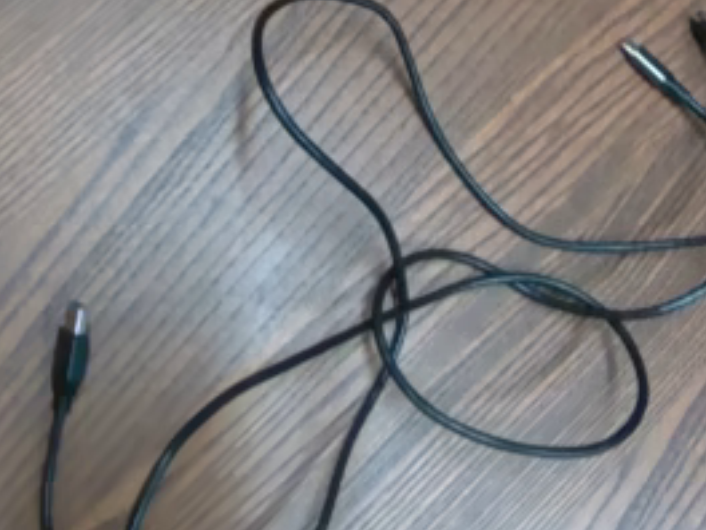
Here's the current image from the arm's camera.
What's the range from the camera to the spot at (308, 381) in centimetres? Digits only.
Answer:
41.3
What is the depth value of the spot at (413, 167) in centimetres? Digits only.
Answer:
43.0
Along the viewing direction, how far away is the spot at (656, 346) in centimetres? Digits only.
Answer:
44.4
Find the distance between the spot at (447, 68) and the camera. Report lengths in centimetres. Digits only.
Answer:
43.7
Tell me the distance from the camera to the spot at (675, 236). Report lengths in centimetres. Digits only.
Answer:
45.1
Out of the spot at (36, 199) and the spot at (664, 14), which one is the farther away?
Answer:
spot at (664, 14)
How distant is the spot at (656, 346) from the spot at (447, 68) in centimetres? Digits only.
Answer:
17.3
